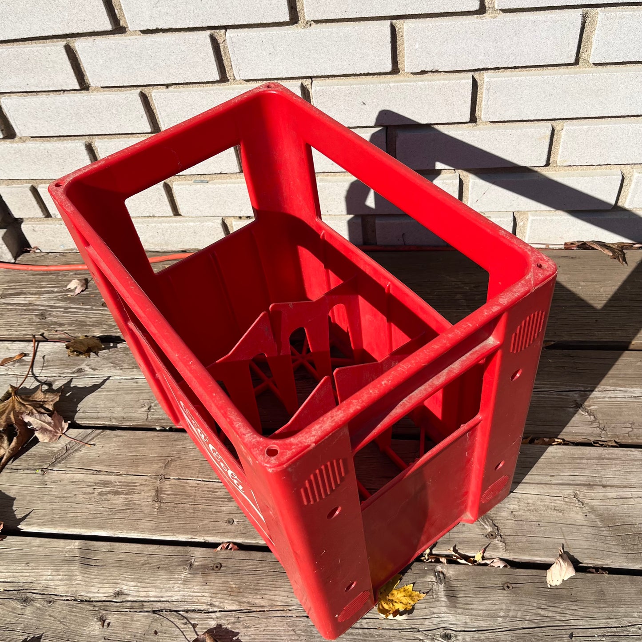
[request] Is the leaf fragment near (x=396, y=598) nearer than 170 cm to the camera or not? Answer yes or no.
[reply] Yes
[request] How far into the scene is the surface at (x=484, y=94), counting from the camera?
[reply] 111.7 cm
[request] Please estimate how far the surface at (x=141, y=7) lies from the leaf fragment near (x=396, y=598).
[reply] 69.7 cm
